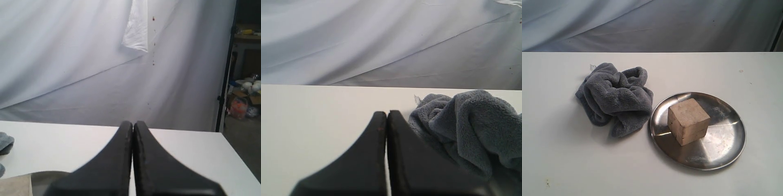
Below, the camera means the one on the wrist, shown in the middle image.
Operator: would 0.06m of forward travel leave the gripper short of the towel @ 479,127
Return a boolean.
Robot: True
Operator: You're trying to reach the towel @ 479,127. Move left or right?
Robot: right
